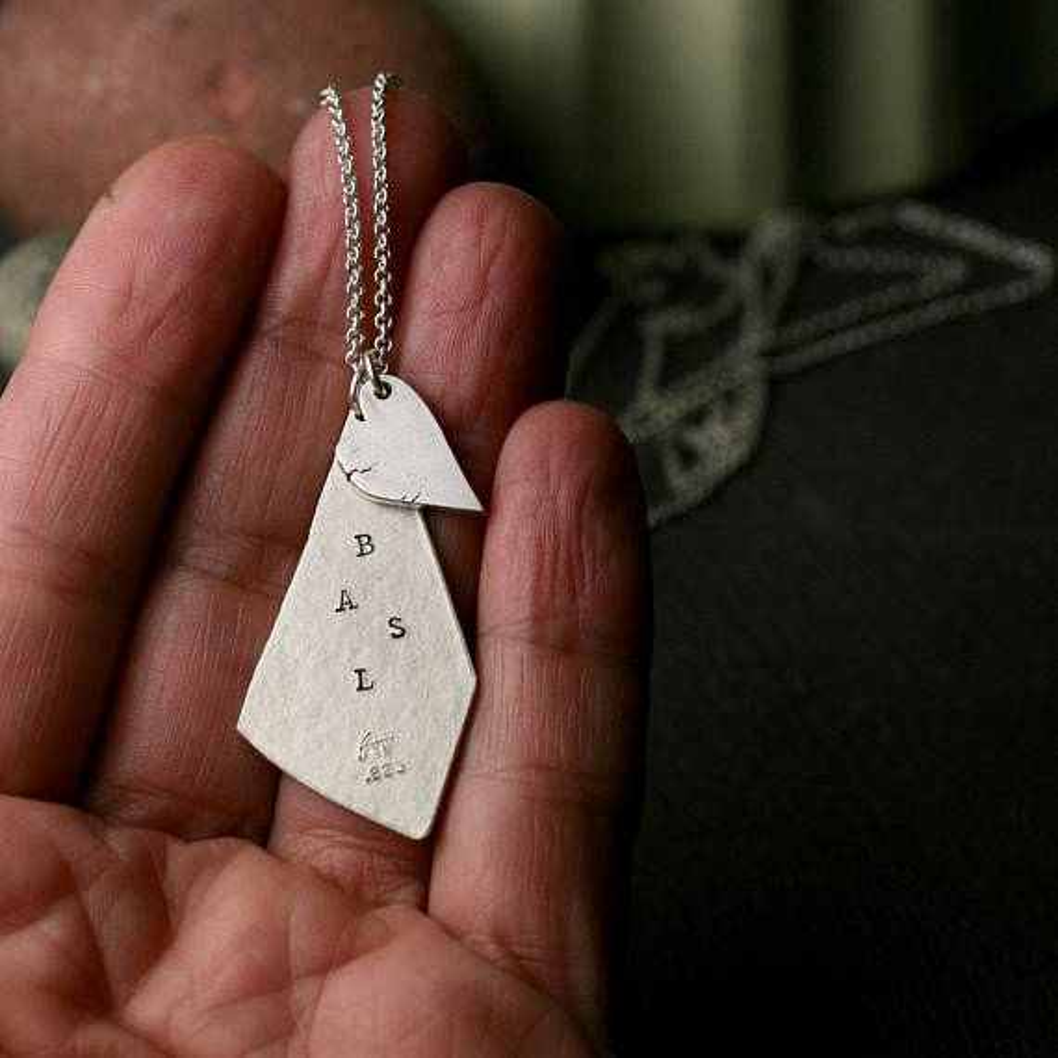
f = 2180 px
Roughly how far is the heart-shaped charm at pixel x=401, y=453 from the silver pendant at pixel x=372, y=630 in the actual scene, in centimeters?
1.9cm.
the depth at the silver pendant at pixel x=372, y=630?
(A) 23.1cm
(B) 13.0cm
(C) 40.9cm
(A)
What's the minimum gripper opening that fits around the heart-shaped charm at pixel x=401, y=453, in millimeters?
11mm.
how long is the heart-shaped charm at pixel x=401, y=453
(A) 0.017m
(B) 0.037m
(A)
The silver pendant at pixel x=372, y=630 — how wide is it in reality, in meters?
0.019m.
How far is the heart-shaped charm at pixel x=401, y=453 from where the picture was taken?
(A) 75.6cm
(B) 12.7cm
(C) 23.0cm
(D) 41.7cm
(C)
